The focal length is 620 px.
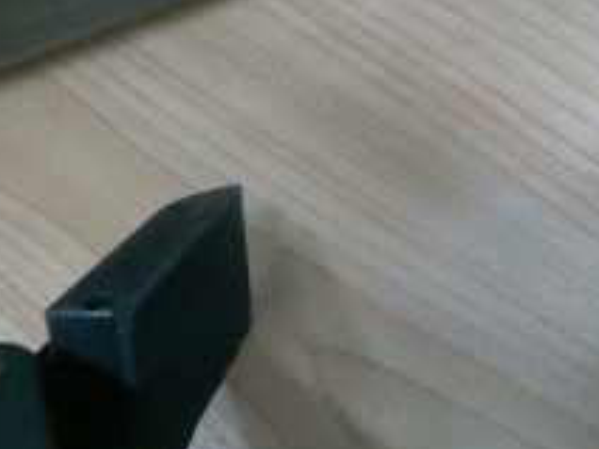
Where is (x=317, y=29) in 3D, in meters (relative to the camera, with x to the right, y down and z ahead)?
(0.004, -0.042, 0.132)

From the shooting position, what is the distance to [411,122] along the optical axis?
0.118 metres

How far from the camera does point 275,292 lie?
0.354ft

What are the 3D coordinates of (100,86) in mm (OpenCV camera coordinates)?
(-40, -29, 135)

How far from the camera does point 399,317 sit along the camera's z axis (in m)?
0.102

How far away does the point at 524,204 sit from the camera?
4.17 inches

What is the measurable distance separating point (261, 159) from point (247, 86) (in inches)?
0.72

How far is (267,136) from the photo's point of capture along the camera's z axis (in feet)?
0.400

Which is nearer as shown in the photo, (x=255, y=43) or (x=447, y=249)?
(x=447, y=249)

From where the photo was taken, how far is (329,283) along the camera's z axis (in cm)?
10.7

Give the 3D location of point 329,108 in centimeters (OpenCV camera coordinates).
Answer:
(0.6, -2.3, 12.3)

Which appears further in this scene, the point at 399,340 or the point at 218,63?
the point at 218,63

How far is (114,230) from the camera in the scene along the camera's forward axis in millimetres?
119

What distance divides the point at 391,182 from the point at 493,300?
0.095 feet

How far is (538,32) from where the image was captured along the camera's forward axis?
12.2 cm

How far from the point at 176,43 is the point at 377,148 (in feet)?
0.168

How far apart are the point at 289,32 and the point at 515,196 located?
6.1 centimetres

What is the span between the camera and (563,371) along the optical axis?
9.2 cm

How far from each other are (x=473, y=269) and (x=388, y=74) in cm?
4.5

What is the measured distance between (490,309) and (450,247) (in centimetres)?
1.3
